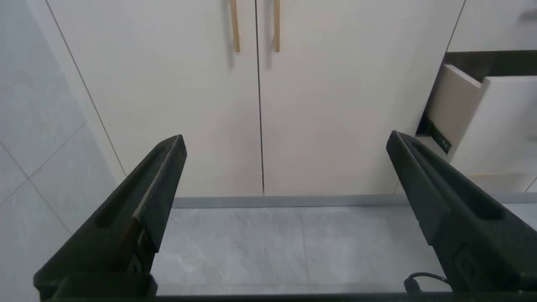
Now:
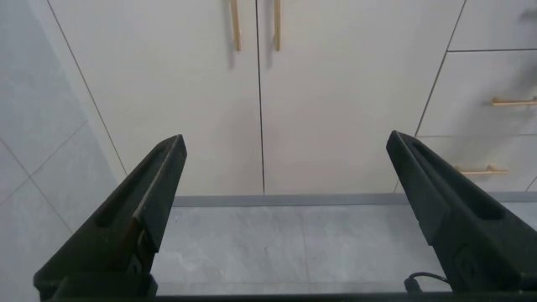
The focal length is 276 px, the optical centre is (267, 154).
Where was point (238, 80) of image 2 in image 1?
[238, 81]
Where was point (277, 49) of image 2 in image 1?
[276, 50]
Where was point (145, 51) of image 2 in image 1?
[144, 52]
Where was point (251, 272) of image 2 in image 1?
[250, 273]
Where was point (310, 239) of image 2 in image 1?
[309, 240]
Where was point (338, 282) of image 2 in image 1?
[338, 283]
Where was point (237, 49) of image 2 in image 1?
[237, 51]
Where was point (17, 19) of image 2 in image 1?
[16, 21]
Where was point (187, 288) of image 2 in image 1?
[186, 290]
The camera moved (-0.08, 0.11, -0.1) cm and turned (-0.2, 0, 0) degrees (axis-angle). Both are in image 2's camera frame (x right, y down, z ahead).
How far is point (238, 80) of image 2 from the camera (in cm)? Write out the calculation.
Same point in image 1: (238, 81)
Lens distortion: small
Corrected for the turn = (238, 81) rotated by (0.2, 0, 0) degrees = (238, 80)
Parallax in x = 238 - 238 = 0 px, too small to triangulate
Depth ≈ 63.7 cm
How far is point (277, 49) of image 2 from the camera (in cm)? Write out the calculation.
Same point in image 1: (276, 50)
Lens distortion: small
Corrected for the turn = (276, 50) rotated by (0.2, 0, 0) degrees = (276, 49)
Parallax in x = 276 - 277 = -1 px, too small to triangulate
Depth ≈ 58.0 cm
